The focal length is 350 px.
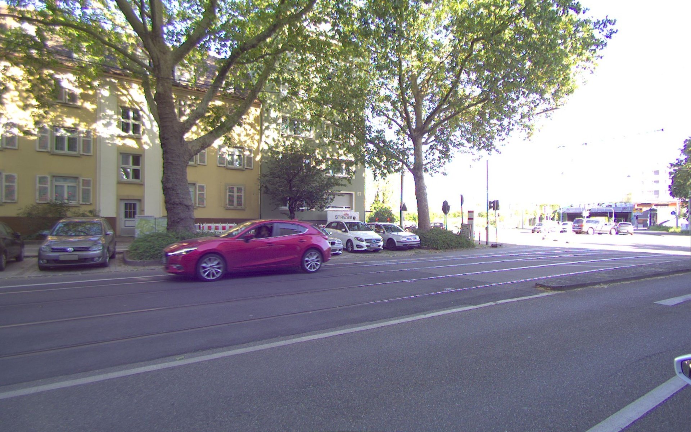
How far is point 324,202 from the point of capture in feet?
102

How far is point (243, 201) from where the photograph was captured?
1077 inches

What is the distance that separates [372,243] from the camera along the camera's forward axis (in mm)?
17696

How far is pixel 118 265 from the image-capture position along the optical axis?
1156 centimetres

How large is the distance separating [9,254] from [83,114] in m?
13.5

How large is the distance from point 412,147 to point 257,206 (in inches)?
507

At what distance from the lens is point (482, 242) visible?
75.5 feet

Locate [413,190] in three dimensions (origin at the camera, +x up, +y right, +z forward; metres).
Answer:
(1.71, 4.22, 22.77)

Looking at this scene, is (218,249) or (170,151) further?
(170,151)

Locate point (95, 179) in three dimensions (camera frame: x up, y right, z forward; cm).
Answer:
(236, -1587, 2226)

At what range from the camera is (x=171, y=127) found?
550 inches

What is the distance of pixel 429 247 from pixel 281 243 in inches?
460

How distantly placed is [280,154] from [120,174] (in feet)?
45.5

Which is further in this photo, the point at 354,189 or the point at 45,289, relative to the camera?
the point at 354,189

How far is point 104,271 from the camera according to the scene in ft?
32.4

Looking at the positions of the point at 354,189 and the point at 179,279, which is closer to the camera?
the point at 179,279

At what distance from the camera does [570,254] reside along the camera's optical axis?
14.8 meters

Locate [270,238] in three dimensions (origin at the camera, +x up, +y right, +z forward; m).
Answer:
(-0.50, -2.03, 9.27)

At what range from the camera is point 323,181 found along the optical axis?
89.3ft

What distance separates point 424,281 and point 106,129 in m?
23.3

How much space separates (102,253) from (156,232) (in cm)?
240

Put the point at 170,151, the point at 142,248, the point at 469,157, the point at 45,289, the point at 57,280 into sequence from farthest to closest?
1. the point at 469,157
2. the point at 170,151
3. the point at 142,248
4. the point at 57,280
5. the point at 45,289

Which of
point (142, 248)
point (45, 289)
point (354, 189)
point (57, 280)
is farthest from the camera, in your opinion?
point (354, 189)
